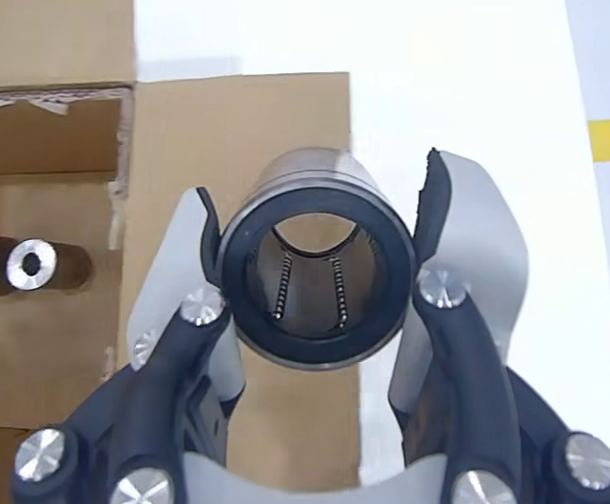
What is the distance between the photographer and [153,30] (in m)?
0.424

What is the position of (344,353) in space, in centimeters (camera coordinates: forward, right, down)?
(11.2, 0.9, 2.4)

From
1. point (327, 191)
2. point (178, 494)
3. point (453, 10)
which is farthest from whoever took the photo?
point (453, 10)

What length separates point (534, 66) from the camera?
1.244ft

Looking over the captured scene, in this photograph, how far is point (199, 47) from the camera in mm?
417

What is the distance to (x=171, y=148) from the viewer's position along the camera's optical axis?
23.9 cm

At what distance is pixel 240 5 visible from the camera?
41.6cm

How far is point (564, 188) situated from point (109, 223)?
1.285 feet

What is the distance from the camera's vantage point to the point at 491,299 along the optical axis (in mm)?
88

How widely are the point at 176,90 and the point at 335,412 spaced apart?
0.593 feet

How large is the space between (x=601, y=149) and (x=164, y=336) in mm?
1127

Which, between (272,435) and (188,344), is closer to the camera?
(188,344)

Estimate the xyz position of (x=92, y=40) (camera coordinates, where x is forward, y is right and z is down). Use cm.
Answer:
(24.3, -11.9, -11.6)

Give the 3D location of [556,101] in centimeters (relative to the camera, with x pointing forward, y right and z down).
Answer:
(37.4, 22.1, -13.1)

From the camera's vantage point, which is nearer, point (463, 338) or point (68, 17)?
point (463, 338)

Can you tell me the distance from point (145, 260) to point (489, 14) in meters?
0.369

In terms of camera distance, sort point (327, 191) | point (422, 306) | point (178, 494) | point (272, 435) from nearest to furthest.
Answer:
1. point (178, 494)
2. point (422, 306)
3. point (327, 191)
4. point (272, 435)

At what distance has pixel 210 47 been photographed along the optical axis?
0.415 meters

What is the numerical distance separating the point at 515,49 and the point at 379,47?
126mm

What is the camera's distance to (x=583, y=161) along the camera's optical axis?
36.7 cm

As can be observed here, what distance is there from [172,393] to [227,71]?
1.262 ft

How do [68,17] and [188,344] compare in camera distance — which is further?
[68,17]

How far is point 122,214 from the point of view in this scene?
247 millimetres
